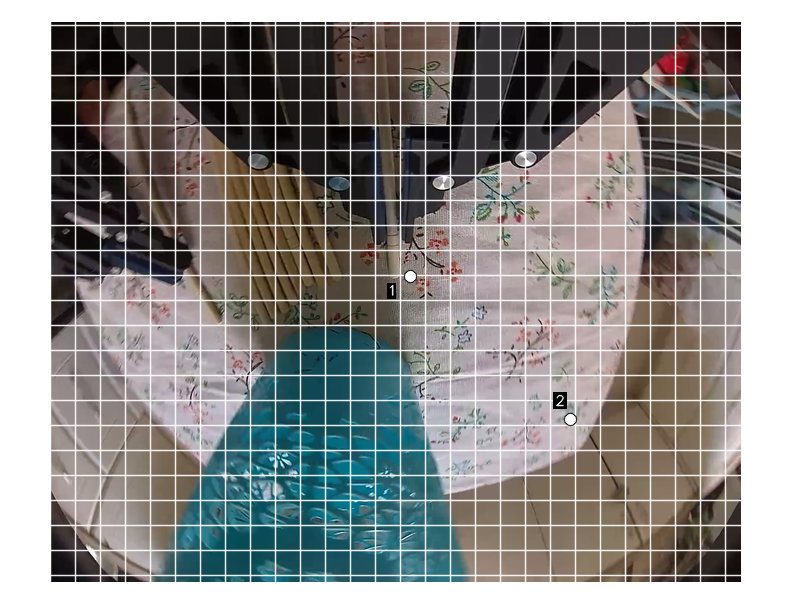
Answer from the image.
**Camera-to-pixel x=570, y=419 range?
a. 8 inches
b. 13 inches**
a

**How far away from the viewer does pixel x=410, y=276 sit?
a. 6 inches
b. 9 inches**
a

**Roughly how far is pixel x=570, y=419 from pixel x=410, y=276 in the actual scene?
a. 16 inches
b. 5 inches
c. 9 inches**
c

